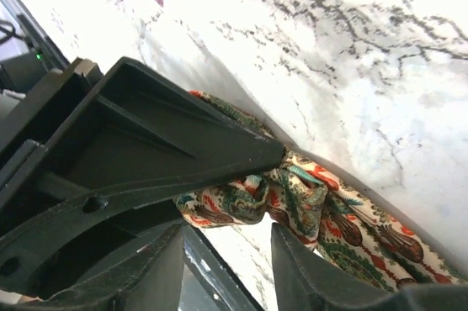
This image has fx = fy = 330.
need to line the fingers up with the cloth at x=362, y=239, which way, left or right?
=> right
Need depth of the cloth from the camera. (in mm) Just the number.
=> 134
